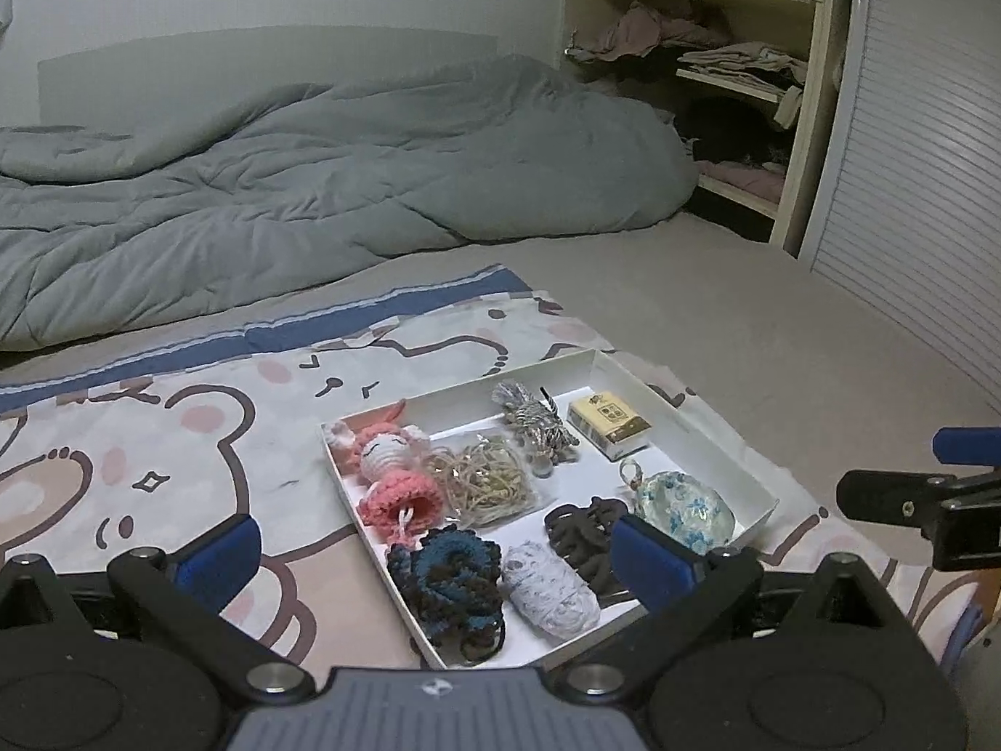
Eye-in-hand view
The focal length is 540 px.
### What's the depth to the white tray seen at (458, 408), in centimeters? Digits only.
52.8

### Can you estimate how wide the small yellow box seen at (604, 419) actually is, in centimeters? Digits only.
7.7

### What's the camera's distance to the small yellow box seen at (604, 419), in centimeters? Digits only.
51.0

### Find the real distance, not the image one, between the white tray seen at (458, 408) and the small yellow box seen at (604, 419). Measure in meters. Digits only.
0.143

